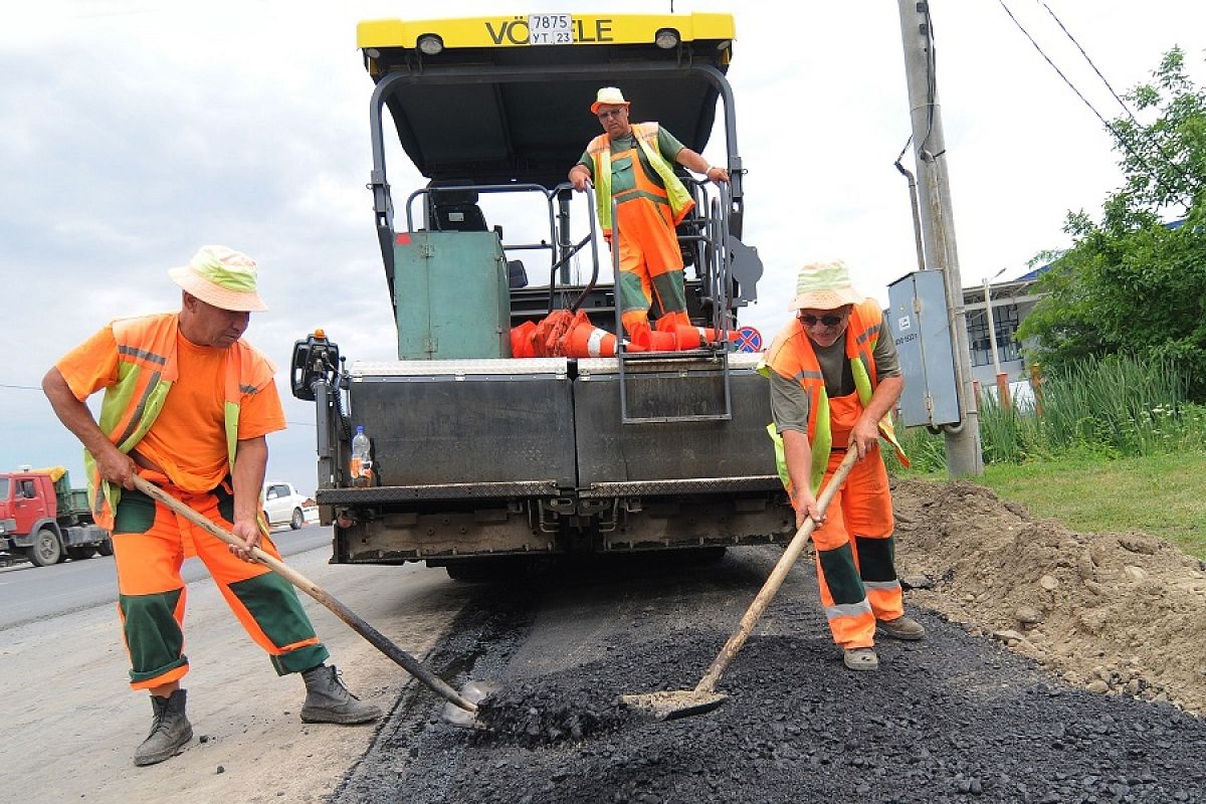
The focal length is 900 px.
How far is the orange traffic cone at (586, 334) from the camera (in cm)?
459.4
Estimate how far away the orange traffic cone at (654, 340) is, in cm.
449.2
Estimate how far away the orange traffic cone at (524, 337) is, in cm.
502.0
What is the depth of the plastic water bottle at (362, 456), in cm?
420.7
